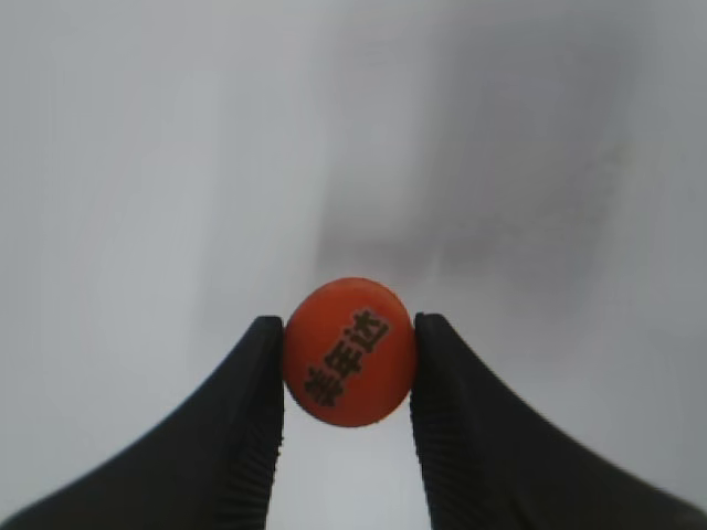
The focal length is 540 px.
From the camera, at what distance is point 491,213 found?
0.489ft

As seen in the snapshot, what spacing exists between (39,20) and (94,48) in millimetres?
21

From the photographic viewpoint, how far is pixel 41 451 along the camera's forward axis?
0.180 metres

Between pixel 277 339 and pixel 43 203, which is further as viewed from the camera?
pixel 43 203

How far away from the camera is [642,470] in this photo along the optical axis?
0.148m

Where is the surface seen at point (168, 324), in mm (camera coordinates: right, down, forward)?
(-58, 25, 168)

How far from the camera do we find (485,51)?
146 mm

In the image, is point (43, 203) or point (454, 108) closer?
point (454, 108)

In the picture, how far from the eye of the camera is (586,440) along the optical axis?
15.0 centimetres

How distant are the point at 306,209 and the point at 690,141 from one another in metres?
0.103

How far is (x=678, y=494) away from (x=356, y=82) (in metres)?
0.142

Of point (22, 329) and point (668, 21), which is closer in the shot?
point (668, 21)

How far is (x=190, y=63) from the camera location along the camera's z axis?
16.1cm

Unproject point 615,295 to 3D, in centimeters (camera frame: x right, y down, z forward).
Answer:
(6.9, 1.4, 14.5)

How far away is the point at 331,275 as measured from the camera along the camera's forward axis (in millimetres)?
158

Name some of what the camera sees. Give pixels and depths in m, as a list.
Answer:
- small orange cap [348, 351]: 0.112 m

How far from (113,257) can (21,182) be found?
0.127ft

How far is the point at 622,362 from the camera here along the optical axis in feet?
0.480
